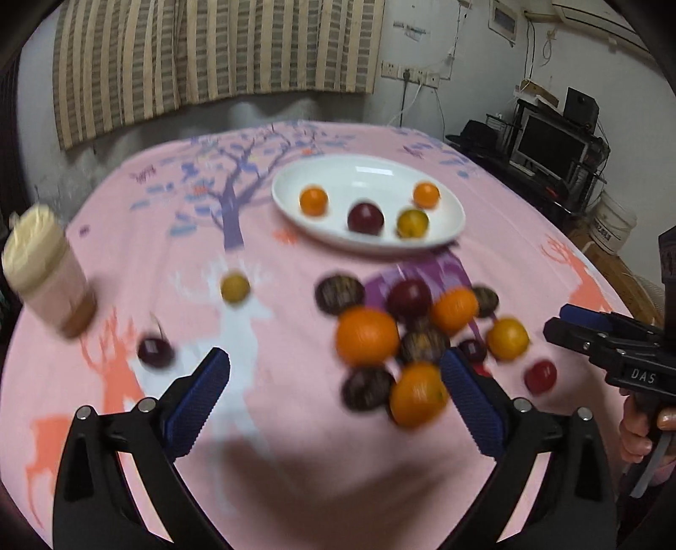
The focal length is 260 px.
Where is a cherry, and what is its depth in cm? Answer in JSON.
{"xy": [156, 351], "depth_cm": 15.4}
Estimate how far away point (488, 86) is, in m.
1.003
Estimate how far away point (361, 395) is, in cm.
14.9
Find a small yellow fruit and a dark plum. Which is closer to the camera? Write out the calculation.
Small yellow fruit: pixel (235, 288), depth ~ 20.9 cm
Dark plum: pixel (365, 218), depth ~ 26.1 cm
Compare the depths: 20.9 < 26.1
Answer: small yellow fruit
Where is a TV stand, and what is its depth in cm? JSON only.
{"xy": [527, 180], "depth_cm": 83.5}
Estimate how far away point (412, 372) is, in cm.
14.8
